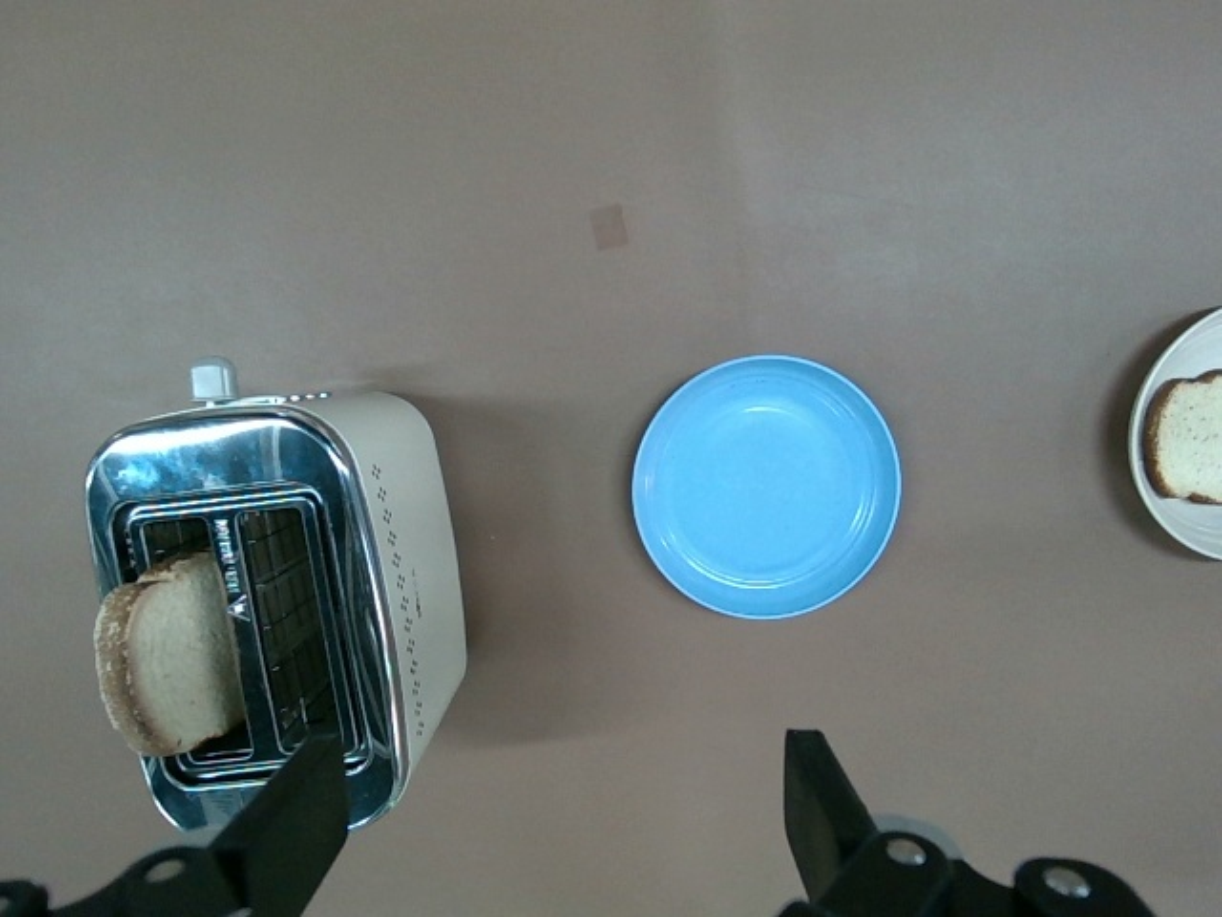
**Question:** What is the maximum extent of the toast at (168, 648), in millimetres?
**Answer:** 97 millimetres

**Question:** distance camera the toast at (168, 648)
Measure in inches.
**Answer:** 15.0 inches

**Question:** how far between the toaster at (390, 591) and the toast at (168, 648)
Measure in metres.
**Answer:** 0.113 metres

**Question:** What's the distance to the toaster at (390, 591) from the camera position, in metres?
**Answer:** 0.413 metres

